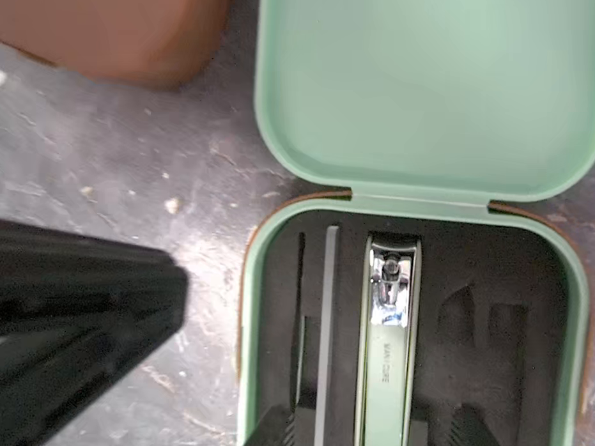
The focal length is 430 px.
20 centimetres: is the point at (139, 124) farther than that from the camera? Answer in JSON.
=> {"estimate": false}
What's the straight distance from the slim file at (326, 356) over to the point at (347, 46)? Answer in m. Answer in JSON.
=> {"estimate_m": 0.097}
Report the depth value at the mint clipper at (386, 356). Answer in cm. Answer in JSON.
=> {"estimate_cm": 14.8}
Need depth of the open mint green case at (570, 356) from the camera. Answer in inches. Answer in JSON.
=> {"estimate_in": 5.1}
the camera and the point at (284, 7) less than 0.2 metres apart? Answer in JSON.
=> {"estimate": true}
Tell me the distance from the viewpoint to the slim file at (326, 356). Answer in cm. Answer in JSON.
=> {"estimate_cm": 15.2}
